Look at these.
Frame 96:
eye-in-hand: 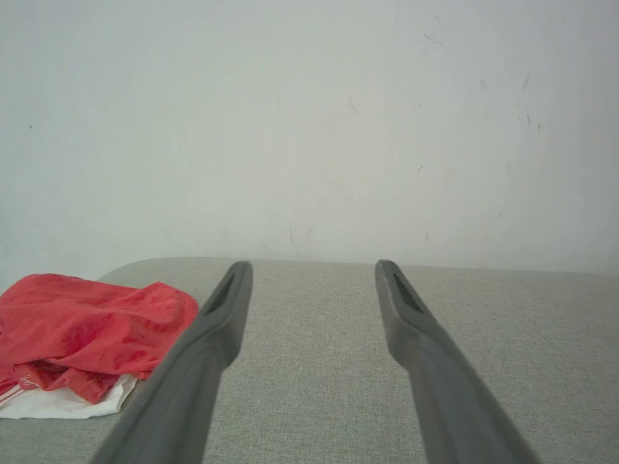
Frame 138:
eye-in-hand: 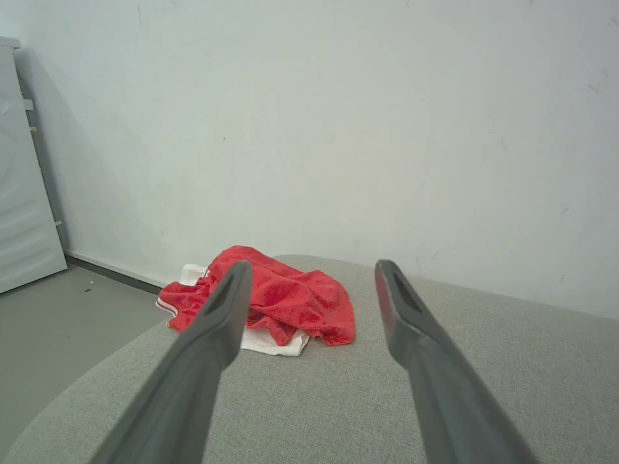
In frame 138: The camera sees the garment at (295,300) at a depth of 37 centimeters.
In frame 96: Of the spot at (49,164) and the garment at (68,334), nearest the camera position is the garment at (68,334).
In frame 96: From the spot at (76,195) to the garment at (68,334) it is 52 centimeters.
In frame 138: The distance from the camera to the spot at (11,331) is 101 centimeters.
